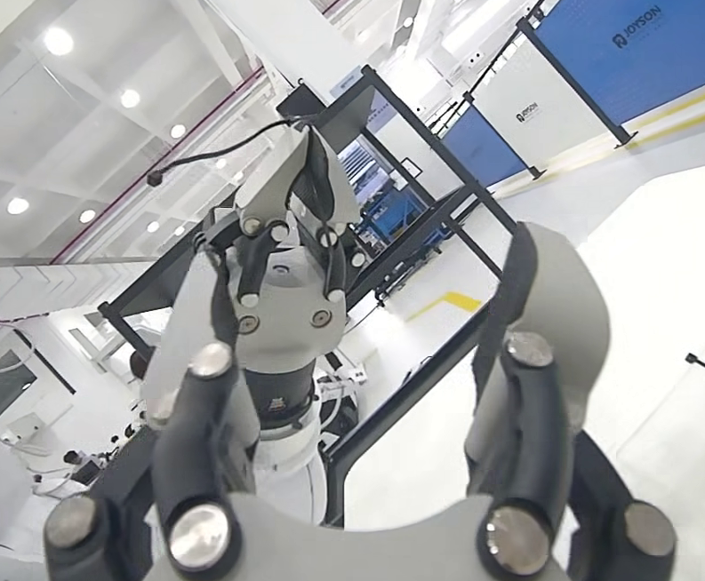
In camera coordinates, pixel x=52, y=46 has a depth of 8.9 ft.
The scene depth at pixel x=431, y=25 is 15.0 ft.
The scene depth at pixel x=539, y=83 is 10.4 ft.
Pixel x=649, y=447 is at a depth of 0.9 ft.
Relative to the camera, pixel x=526, y=52 sits at a depth of 10.0 ft.
Ranking pixel x=470, y=34 and pixel x=60, y=163 by depth, the farther comes out as pixel x=470, y=34.
